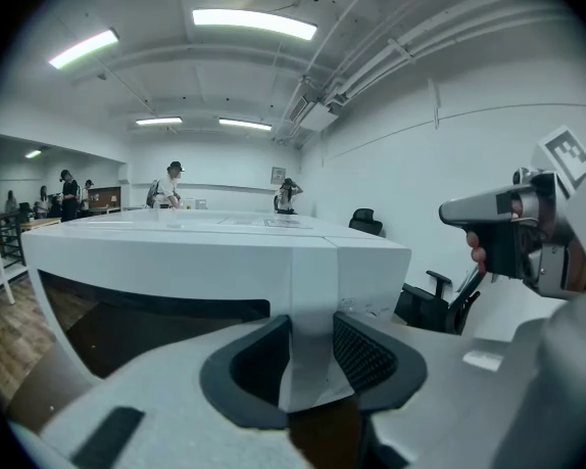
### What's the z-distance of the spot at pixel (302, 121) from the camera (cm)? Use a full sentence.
Along the camera's viewing axis, the spot at pixel (302, 121) is 290.5 centimeters out.

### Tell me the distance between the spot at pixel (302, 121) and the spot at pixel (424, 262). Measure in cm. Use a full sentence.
The estimated distance from the spot at pixel (424, 262) to the spot at pixel (302, 121) is 338.3 centimeters.

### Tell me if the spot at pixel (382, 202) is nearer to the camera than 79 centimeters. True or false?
false

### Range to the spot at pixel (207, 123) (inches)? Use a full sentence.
The spot at pixel (207, 123) has a depth from the camera of 141.3 inches.

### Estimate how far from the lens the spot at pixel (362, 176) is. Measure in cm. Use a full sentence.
The spot at pixel (362, 176) sits 220.0 centimeters from the camera.

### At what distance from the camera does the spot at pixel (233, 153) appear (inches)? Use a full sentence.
The depth of the spot at pixel (233, 153) is 172.2 inches.

